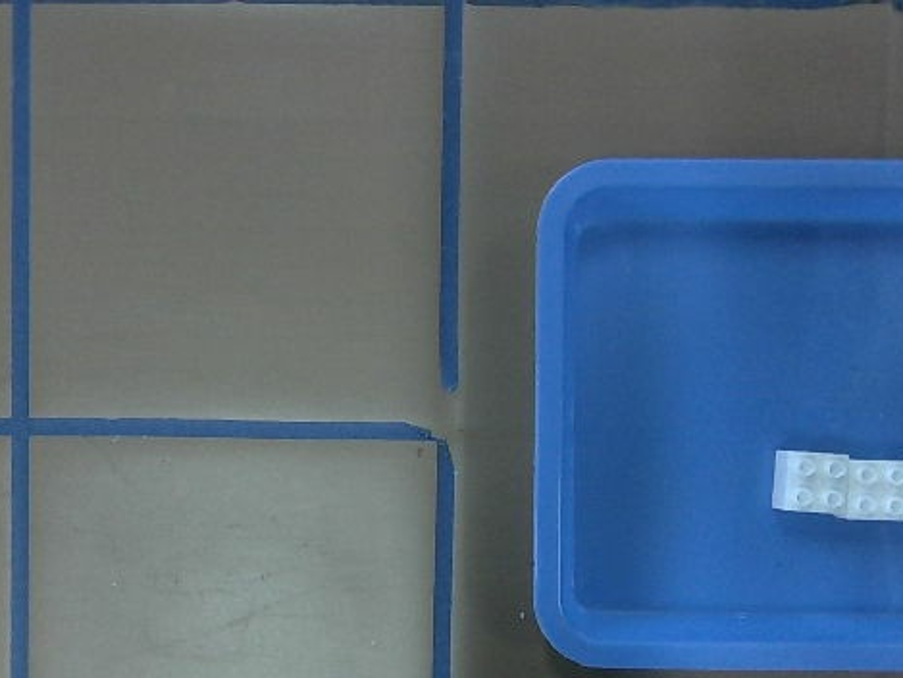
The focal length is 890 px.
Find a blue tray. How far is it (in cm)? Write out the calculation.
Pixel: (740, 309)
Opposite edges: (783, 666), (786, 162)
Size in the image = √((786 - 783)² + (666 - 162)²) = 504 px
Actual size ≈ 26.4 cm
Distance = focal length × actual size / size in the image = 890 × 26.4 / 504 = 46.6 cm
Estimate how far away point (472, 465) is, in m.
0.506
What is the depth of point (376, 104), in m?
0.499
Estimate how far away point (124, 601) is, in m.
0.514
